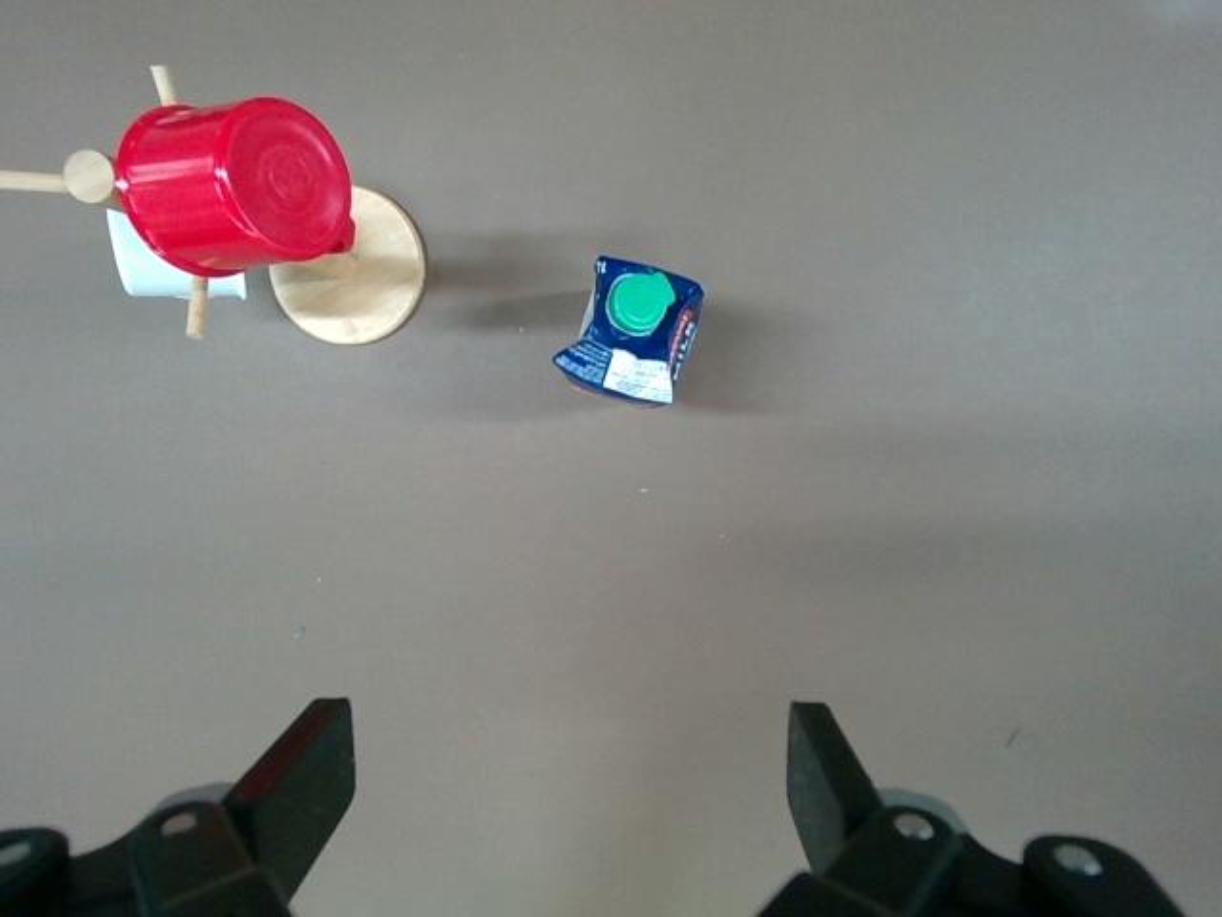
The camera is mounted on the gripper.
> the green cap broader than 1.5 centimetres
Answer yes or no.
yes
